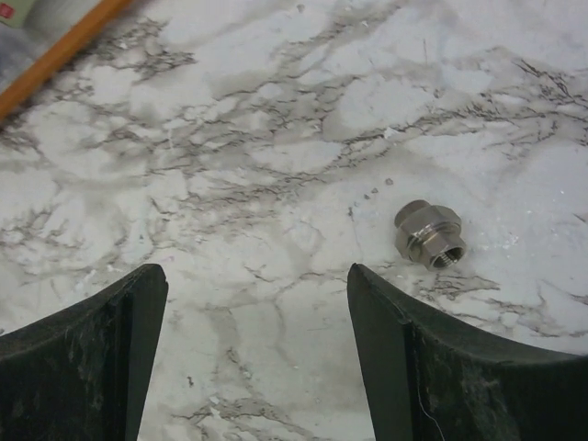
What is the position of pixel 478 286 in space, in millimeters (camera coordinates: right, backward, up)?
(123, -274, -44)

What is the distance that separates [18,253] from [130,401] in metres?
0.39

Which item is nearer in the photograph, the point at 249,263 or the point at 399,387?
the point at 399,387

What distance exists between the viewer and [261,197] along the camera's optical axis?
328mm

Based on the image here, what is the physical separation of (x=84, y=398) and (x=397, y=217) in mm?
226

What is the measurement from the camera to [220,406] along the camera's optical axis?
32.2 cm

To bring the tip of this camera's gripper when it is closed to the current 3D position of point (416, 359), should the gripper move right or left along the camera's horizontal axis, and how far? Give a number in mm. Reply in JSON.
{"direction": "right", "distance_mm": 39}

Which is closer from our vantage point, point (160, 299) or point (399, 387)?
point (399, 387)

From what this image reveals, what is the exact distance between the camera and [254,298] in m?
0.32

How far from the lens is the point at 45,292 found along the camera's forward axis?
39.1cm

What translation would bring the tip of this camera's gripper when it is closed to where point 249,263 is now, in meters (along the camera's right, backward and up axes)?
(-0.022, -0.177, -0.015)

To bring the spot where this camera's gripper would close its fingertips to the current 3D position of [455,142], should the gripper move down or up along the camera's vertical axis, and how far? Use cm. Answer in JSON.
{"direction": "up", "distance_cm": 7.4}

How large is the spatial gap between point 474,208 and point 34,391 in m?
0.27

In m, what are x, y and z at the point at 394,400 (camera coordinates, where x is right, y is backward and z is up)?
(0.024, -0.095, -0.043)

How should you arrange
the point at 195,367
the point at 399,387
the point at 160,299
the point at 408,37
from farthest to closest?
1. the point at 195,367
2. the point at 408,37
3. the point at 160,299
4. the point at 399,387

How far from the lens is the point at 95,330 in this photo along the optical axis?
0.289 ft

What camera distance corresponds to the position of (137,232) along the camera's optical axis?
36.3cm

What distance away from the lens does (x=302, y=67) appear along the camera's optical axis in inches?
12.89

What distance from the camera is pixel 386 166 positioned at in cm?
30.0

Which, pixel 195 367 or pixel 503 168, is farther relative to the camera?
pixel 195 367

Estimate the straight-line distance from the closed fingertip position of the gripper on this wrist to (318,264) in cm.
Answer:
16.4

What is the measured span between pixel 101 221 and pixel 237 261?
152 millimetres

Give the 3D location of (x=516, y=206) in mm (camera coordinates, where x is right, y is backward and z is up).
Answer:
(147, -271, 9)

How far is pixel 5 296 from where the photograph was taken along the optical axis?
0.41 m

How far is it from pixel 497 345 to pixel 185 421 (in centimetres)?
32.1

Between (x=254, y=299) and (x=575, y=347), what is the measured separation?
216mm

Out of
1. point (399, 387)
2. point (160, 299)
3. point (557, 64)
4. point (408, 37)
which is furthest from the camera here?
point (408, 37)
